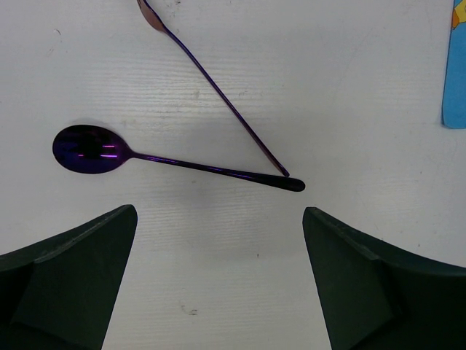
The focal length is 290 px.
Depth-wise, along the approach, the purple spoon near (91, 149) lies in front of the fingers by 7.2 centimeters.
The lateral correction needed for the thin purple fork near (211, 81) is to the left.
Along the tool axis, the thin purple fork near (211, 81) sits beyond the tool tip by 12.6 centimeters.
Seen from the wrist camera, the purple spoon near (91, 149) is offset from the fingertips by 10.1 centimeters left.
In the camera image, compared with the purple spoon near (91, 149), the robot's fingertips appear lower.
